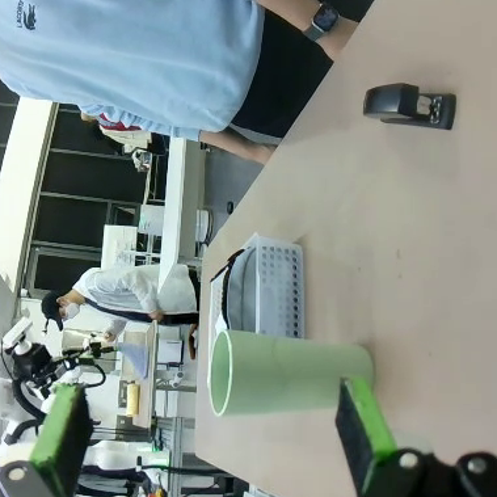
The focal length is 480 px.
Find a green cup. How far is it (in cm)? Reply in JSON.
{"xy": [258, 374], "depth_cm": 42.4}
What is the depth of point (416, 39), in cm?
41.7
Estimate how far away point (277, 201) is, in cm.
81.8
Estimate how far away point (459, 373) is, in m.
0.329
